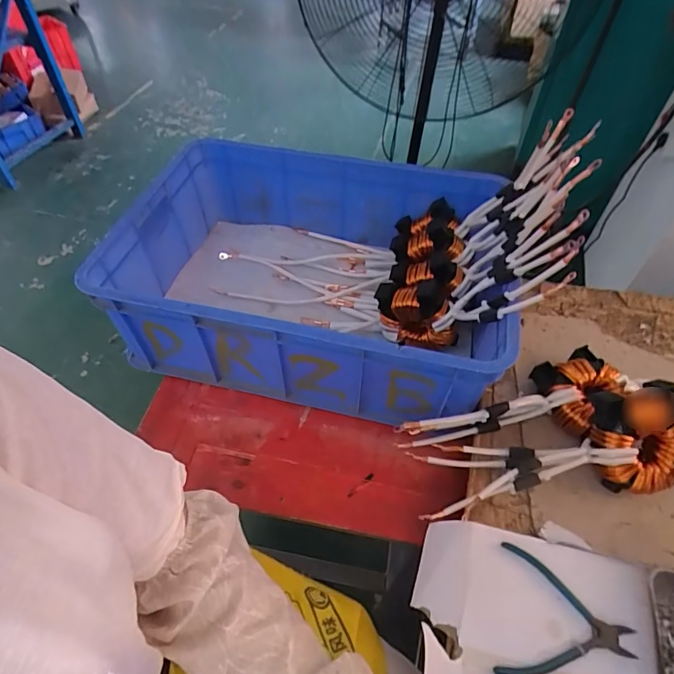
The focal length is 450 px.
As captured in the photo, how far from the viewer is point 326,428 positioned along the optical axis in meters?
0.700

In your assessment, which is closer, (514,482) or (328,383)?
(514,482)

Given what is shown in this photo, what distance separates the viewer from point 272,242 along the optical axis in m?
0.949

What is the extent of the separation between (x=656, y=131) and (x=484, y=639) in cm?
153.4

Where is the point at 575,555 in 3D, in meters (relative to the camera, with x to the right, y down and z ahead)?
(0.275, 0.252, 0.524)

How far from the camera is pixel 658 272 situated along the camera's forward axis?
132.1 cm

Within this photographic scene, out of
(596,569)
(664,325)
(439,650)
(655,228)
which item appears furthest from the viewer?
(655,228)

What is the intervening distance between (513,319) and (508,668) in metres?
0.382

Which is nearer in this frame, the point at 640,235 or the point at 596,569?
the point at 596,569

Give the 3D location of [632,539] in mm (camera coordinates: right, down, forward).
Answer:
(362, 248, 557)

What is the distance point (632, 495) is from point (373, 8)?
1.317 meters

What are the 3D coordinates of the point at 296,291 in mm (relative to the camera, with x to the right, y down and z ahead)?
(-77, -88, 858)

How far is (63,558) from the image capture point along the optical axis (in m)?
0.212

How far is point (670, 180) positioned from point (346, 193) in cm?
108.4

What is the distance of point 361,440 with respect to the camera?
0.685 meters

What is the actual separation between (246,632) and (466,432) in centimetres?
41.8

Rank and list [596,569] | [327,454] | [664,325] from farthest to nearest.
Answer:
[664,325]
[327,454]
[596,569]

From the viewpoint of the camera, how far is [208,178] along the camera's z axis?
3.018 ft

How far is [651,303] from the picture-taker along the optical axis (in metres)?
0.787

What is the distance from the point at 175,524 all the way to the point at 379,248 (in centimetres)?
69.6

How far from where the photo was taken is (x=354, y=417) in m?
0.705

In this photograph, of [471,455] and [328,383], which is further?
[328,383]

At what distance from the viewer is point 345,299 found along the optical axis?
831mm
